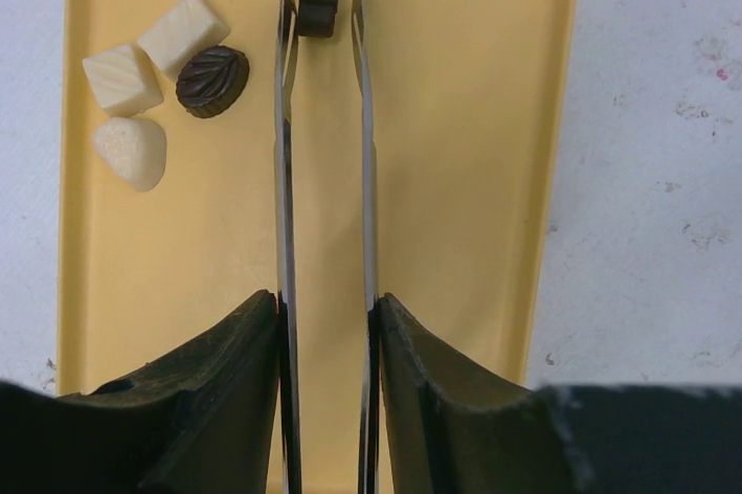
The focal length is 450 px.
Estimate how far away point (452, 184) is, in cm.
20.8
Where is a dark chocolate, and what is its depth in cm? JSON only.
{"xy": [212, 77], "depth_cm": 19.6}
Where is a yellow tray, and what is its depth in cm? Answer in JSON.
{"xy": [166, 248], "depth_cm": 21.9}
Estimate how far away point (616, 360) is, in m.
0.21
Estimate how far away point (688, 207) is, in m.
0.20
